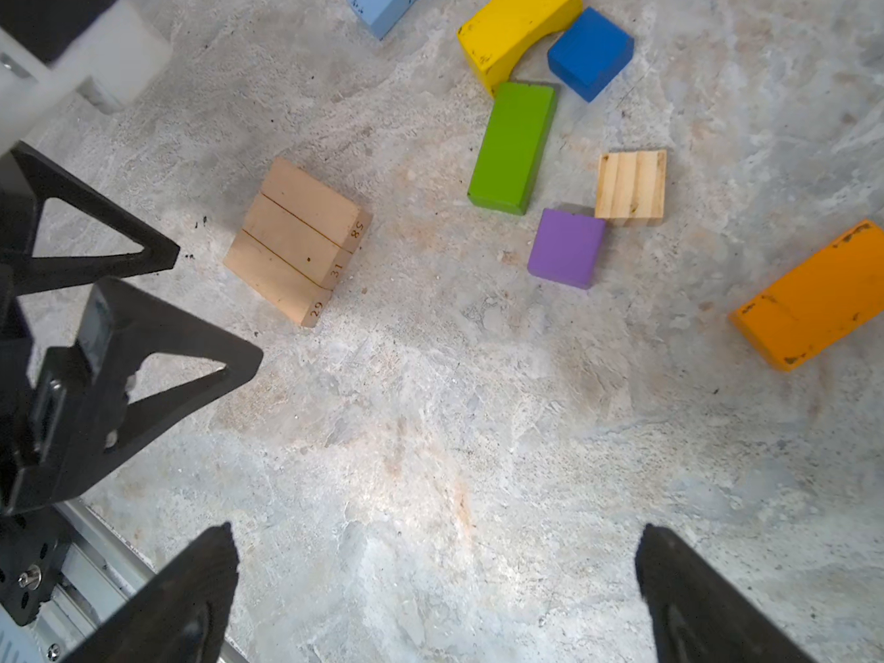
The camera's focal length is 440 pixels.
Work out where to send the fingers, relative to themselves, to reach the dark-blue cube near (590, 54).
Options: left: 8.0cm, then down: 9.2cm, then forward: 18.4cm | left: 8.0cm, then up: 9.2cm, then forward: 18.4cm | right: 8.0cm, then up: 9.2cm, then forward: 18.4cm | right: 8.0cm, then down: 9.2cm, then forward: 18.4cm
right: 8.0cm, then up: 9.2cm, then forward: 18.4cm
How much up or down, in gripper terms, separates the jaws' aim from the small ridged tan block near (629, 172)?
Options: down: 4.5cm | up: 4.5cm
up: 4.5cm
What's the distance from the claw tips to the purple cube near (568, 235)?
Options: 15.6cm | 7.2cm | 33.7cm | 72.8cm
15.6cm
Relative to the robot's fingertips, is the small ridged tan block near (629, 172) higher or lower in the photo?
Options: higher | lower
higher
